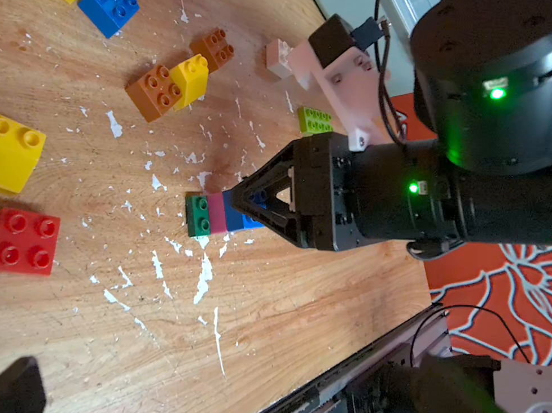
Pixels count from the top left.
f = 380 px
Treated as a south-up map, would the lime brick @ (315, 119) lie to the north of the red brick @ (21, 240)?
no
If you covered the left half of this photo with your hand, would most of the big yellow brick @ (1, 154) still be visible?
no
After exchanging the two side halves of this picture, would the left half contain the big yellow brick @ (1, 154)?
no
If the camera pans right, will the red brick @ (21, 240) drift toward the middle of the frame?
no
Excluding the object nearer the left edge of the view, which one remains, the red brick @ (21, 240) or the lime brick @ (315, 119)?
the lime brick
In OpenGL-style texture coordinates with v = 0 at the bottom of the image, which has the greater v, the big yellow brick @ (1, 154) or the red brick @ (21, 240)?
the big yellow brick
